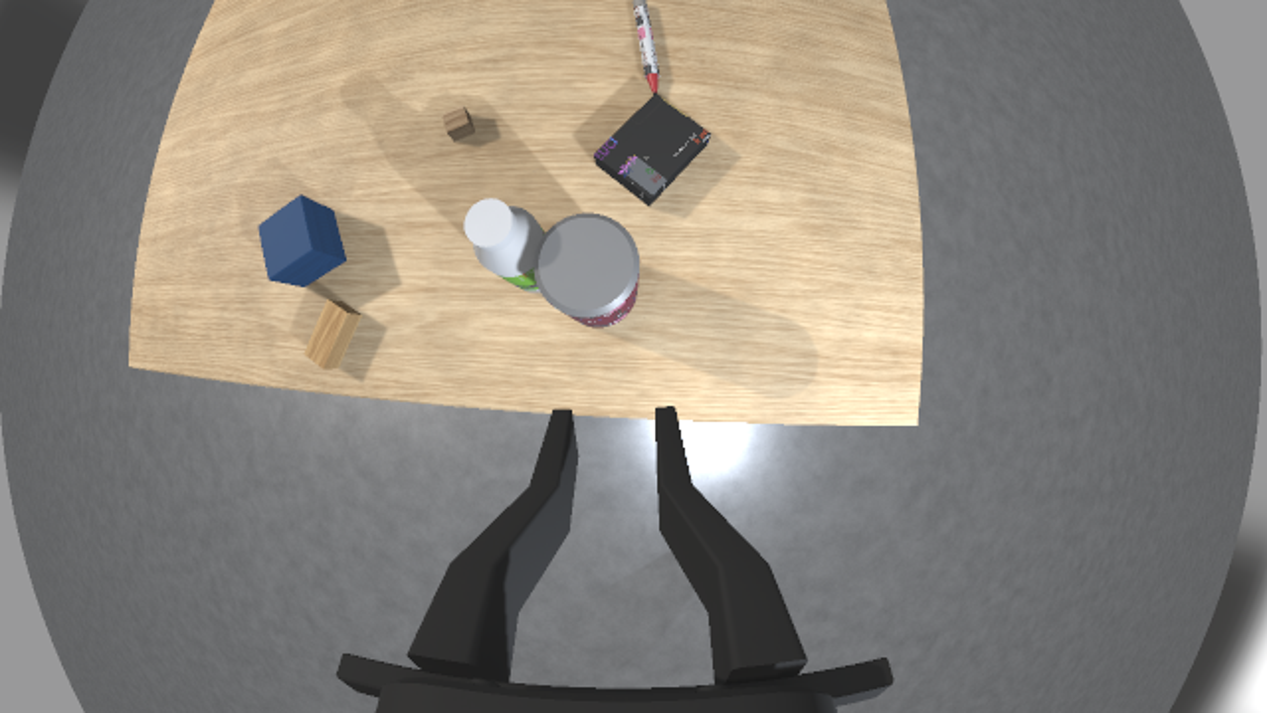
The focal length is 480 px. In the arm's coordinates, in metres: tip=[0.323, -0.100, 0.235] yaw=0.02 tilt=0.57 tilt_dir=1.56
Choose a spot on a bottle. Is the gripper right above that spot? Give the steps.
Bottle: pixel (505, 240)
Going straight down, the gripper lands at: (626, 379)
Error right in the image ≈ -0.067 m
Error up in the image ≈ 0.090 m
Image right, in the arm's axes = (cos(yaw), sin(yaw)) = (cos(0.02), sin(0.02)) = (1.000, 0.020)
Image up, in the arm's axes = (-sin(yaw), cos(yaw)) = (-0.020, 1.000)
Move = error right · image right + error up · image up = -0.067 · (1.000, 0.020) + 0.090 · (-0.020, 1.000) = (-0.069, 0.089) m
New position = tip + move = (0.323, -0.100) + (-0.069, 0.089) = (0.254, -0.011) m
Length of the move = √((-0.069)² + 0.089²) = 0.113 m
Lined up (within 0.02 m)? 0.113 ≥ 0.02, so no
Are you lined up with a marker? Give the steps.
Marker: pixel (646, 44)
Going straight down, the gripper lands at: (626, 379)
Error right in the image ≈ 0.025 m
Error up in the image ≈ 0.320 m
Image right, in the arm's axes = (cos(yaw), sin(yaw)) = (cos(0.02), sin(0.02)) = (1.000, 0.020)
Image up, in the arm's axes = (-sin(yaw), cos(yaw)) = (-0.020, 1.000)
Move = error right · image right + error up · image up = 0.025 · (1.000, 0.020) + 0.320 · (-0.020, 1.000) = (0.019, 0.321) m
New position = tip + move = (0.323, -0.100) + (0.019, 0.321) = (0.342, 0.221) m
Length of the move = √(0.019² + 0.321²) = 0.322 m
Lined up (within 0.02 m)? 0.322 ≥ 0.02, so no
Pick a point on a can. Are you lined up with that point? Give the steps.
Can: pixel (588, 268)
Going straight down, the gripper lands at: (626, 379)
Error right in the image ≈ -0.020 m
Error up in the image ≈ 0.074 m
Image right, in the arm's axes = (cos(yaw), sin(yaw)) = (cos(0.02), sin(0.02)) = (1.000, 0.020)
Image up, in the arm's axes = (-sin(yaw), cos(yaw)) = (-0.020, 1.000)
Move = error right · image right + error up · image up = -0.020 · (1.000, 0.020) + 0.074 · (-0.020, 1.000) = (-0.021, 0.074) m
New position = tip + move = (0.323, -0.100) + (-0.021, 0.074) = (0.302, -0.026) m
Length of the move = √((-0.021)² + 0.074²) = 0.077 m
Lined up (within 0.02 m)? 0.077 ≥ 0.02, so no
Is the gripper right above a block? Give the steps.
Block: pixel (333, 333)
Going straight down, the gripper lands at: (626, 379)
Error right in the image ≈ -0.268 m
Error up in the image ≈ 0.046 m
Image right, in the arm's axes = (cos(yaw), sin(yaw)) = (cos(0.02), sin(0.02)) = (1.000, 0.020)
Image up, in the arm's axes = (-sin(yaw), cos(yaw)) = (-0.020, 1.000)
Move = error right · image right + error up · image up = -0.268 · (1.000, 0.020) + 0.046 · (-0.020, 1.000) = (-0.269, 0.041) m
New position = tip + move = (0.323, -0.100) + (-0.269, 0.041) = (0.054, -0.059) m
Length of the move = √((-0.269)² + 0.041²) = 0.272 m
Lined up (within 0.02 m)? 0.272 ≥ 0.02, so no
